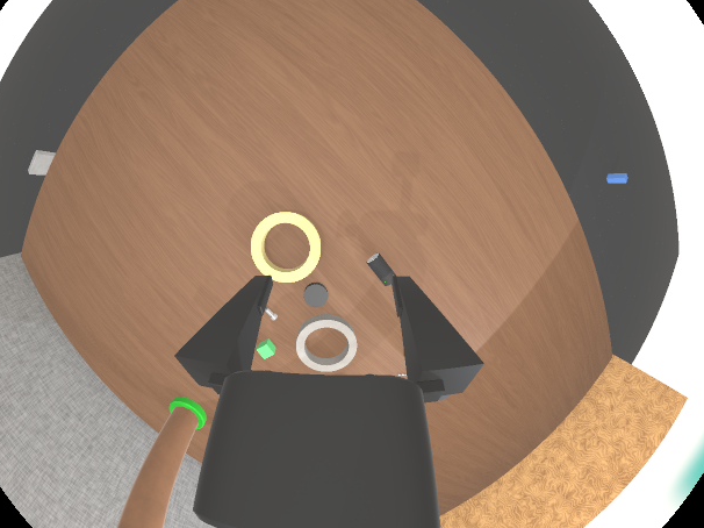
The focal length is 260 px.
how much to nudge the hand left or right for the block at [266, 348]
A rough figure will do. left 13 cm
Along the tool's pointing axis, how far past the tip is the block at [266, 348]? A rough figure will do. 13 cm
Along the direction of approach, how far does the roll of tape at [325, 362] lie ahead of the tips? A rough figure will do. 13 cm
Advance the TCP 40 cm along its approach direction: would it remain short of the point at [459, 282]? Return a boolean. false
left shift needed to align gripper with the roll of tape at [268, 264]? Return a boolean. true
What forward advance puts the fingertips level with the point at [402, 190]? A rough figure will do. 29 cm
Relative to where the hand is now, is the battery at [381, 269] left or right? right
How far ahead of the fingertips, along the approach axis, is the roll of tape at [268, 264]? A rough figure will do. 20 cm
